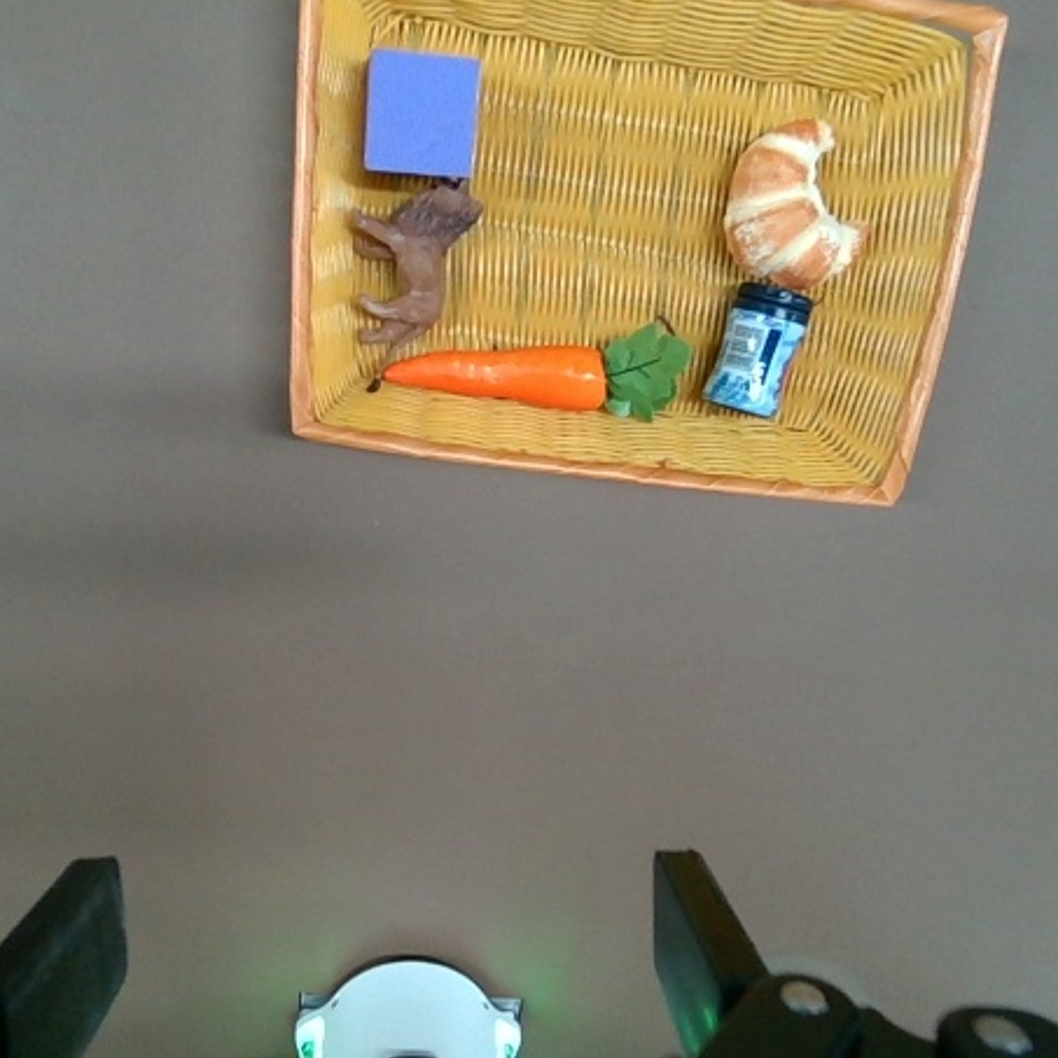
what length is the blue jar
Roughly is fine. 3 inches
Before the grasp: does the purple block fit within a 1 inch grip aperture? no
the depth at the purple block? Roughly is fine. 19 inches
